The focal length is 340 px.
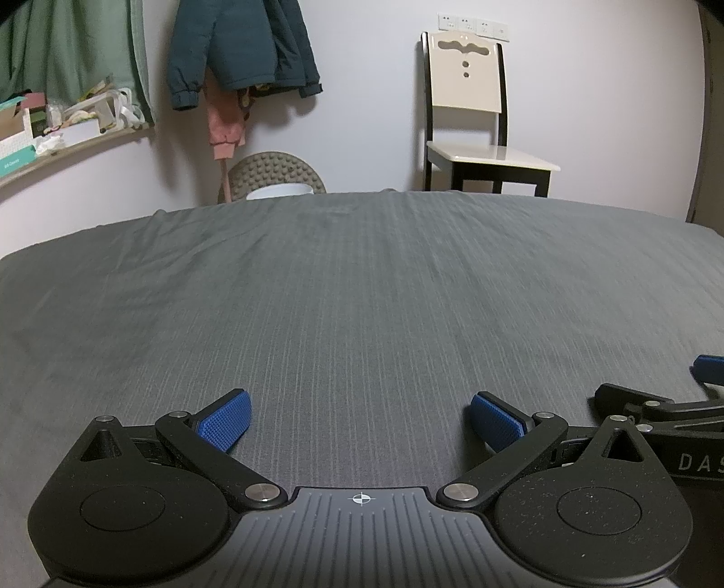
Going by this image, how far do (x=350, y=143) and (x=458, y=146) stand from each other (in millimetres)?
465

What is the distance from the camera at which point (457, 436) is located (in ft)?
0.445

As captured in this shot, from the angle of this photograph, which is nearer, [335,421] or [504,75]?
[335,421]

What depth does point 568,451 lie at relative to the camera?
0.084 metres

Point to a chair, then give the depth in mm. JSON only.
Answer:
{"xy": [471, 113], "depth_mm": 1221}

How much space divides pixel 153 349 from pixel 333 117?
1.371m

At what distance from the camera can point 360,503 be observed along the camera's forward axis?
62mm

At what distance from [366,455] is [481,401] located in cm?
5.1

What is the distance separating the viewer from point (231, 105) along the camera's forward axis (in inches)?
37.10

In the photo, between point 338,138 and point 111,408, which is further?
point 338,138

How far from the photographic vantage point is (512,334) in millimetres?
185

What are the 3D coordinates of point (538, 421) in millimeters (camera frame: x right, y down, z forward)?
(57, 33, 96)

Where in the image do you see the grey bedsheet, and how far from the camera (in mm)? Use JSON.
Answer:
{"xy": [362, 294], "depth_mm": 219}

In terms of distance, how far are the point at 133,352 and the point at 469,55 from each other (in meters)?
1.522

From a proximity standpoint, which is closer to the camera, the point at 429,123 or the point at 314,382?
the point at 314,382

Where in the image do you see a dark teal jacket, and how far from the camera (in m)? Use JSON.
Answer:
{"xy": [240, 45], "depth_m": 0.741}

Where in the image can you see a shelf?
[68, 149]

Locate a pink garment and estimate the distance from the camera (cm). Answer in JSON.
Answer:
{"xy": [224, 122], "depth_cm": 95.6}

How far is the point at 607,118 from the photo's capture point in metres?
1.184

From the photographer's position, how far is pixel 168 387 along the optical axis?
0.156 meters

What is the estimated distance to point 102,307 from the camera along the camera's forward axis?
0.710 feet

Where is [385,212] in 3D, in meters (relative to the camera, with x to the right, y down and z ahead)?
(0.025, -0.106, 0.332)
